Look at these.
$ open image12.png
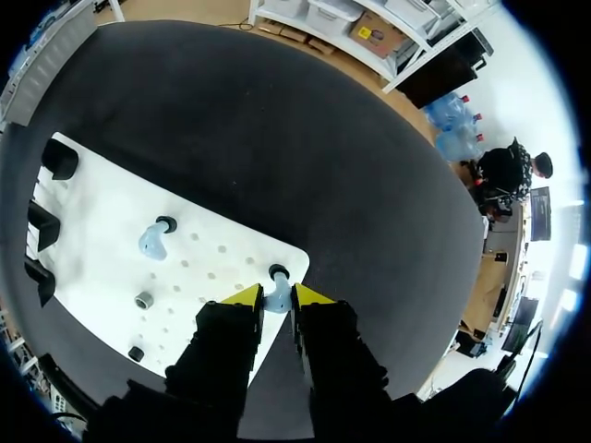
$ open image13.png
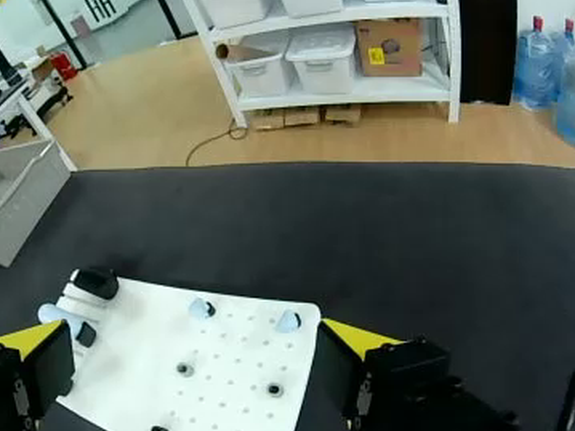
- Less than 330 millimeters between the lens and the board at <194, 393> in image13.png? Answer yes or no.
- yes
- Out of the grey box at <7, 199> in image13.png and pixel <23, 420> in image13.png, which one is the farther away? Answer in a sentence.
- Of the grey box at <7, 199> in image13.png and pixel <23, 420> in image13.png, the one farther from the camera is the grey box at <7, 199> in image13.png.
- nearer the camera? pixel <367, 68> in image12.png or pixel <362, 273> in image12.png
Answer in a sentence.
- Of pixel <362, 273> in image12.png and pixel <367, 68> in image12.png, the one nearer the lens is pixel <362, 273> in image12.png.
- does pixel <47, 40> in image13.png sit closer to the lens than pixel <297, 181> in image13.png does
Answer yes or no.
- no
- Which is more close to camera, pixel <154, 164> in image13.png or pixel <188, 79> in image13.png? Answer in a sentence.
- Between pixel <188, 79> in image13.png and pixel <154, 164> in image13.png, the nearer to the camera turns out to be pixel <154, 164> in image13.png.
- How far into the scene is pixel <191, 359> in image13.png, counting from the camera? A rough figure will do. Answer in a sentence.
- The depth of pixel <191, 359> in image13.png is 267 millimeters.
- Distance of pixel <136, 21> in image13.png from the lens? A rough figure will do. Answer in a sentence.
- The camera is separated from pixel <136, 21> in image13.png by 3173 millimeters.
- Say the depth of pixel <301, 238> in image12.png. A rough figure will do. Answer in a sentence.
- The distance from the camera to pixel <301, 238> in image12.png is 142 millimeters.
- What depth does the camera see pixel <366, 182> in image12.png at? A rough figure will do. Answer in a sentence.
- Pixel <366, 182> in image12.png is at a depth of 157 millimeters.
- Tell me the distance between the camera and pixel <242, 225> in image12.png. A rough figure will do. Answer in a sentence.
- The camera sees pixel <242, 225> in image12.png at a depth of 125 millimeters.
